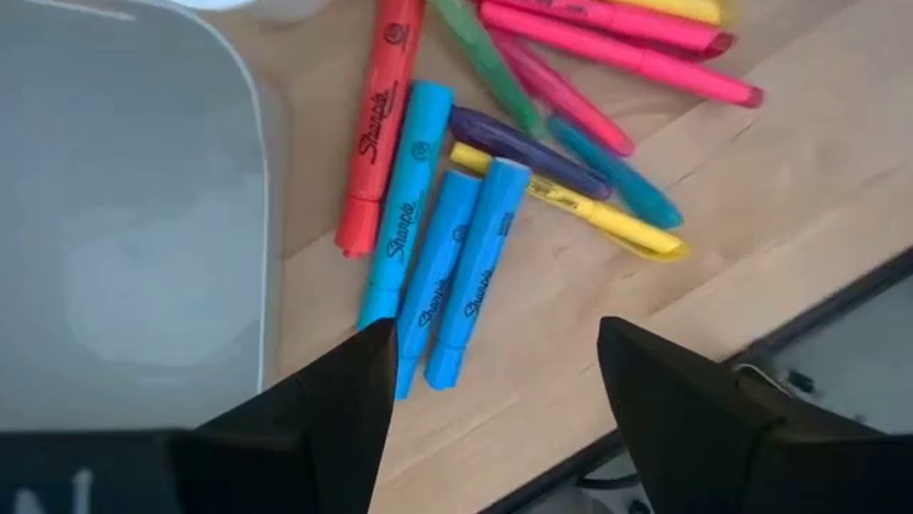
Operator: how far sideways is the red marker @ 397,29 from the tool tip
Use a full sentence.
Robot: With respect to the gripper tips, the lateral displacement of the red marker @ 397,29 is 3.5 cm left.
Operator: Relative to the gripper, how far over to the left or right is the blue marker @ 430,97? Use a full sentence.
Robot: Centering the tool tip on the blue marker @ 430,97 calls for a sideways translation of 2.3 cm left.
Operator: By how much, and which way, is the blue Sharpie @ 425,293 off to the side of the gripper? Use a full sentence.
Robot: The TCP must translate sideways to align with the blue Sharpie @ 425,293, by 2.7 cm left.
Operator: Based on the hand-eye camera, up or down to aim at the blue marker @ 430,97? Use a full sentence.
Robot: Per the wrist feed, pointing the jaws at the blue marker @ 430,97 needs a move up.
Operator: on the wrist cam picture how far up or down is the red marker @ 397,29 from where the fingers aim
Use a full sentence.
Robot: In the wrist view, the vertical jog that puts the tool tip in line with the red marker @ 397,29 is 7.9 cm up.
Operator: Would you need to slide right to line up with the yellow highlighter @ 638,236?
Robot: yes
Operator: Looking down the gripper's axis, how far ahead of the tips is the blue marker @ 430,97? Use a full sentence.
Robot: Along the tool axis, the blue marker @ 430,97 sits beyond the tool tip by 10.6 cm.
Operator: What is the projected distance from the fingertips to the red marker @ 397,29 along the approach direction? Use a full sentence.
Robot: The approach depth from the fingertips to the red marker @ 397,29 is about 10.4 cm.
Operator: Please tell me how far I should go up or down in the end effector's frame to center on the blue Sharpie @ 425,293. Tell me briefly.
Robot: Move the gripper 3.3 cm down.
